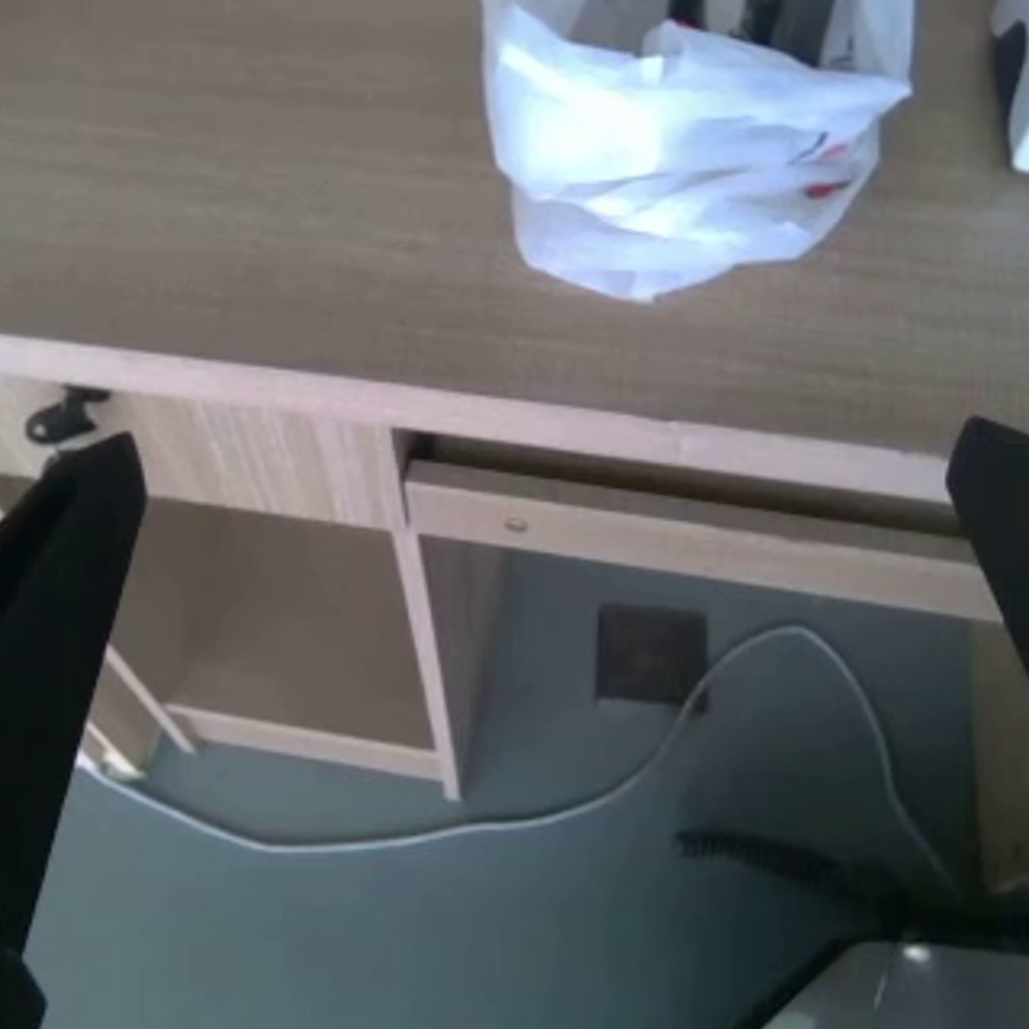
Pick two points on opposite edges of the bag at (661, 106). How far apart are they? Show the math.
Actual size: about 14.6 cm
Endpoints: (487, 106), (895, 106)
Apparent size = 895 - 487 = 408 px
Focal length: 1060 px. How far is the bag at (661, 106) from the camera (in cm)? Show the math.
Distance from the camera = focal length * actual size / apparent size = 1060 * 14.6 / 408 = 37.9 cm
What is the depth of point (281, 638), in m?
0.923
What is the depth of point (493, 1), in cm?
37.4
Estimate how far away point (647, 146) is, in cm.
35.7
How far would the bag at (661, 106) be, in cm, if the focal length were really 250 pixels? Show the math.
Distance from the camera = focal length * actual size / apparent size = 250 * 14.6 / 408 = 8.9 cm
